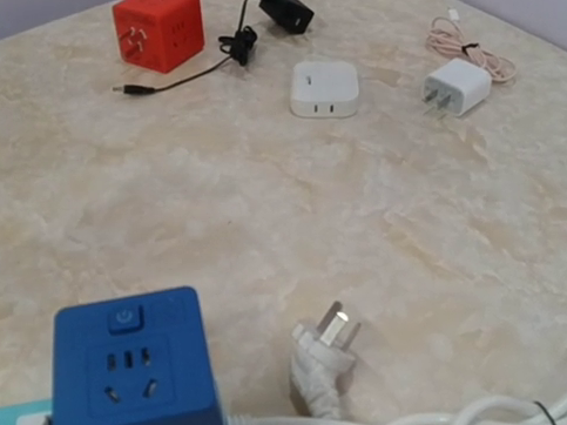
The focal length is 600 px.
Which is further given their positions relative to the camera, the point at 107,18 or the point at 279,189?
the point at 107,18

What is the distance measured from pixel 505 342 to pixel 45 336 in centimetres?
26.3

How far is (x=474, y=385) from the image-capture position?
30.0 centimetres

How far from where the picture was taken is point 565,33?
1.864 feet

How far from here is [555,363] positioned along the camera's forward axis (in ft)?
1.01

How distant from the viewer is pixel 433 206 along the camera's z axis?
402 millimetres

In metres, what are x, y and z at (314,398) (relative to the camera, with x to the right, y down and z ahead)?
(0.015, 0.089, 0.280)

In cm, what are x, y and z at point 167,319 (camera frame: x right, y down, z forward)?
(-4.5, 4.2, 22.8)

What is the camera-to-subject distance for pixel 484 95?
48.9 cm

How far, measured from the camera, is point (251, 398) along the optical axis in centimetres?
30.0

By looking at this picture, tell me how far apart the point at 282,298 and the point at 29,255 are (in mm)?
171

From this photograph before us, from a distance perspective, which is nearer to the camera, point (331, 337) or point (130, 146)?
point (331, 337)

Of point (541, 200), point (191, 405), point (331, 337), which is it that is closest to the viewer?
point (191, 405)

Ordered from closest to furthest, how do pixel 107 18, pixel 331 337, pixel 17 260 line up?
pixel 331 337 < pixel 17 260 < pixel 107 18

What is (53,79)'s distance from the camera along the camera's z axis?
54.6cm

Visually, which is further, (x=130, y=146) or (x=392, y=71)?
(x=392, y=71)

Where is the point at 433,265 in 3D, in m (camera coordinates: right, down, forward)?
(0.093, 0.033, 0.363)

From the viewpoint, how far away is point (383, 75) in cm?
52.9

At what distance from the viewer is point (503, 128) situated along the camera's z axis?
46.7 cm

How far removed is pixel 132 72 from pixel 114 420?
1.367 feet

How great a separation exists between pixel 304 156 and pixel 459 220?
0.12 m

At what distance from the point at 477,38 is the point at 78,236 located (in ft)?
1.43

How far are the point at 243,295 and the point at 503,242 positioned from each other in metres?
0.17
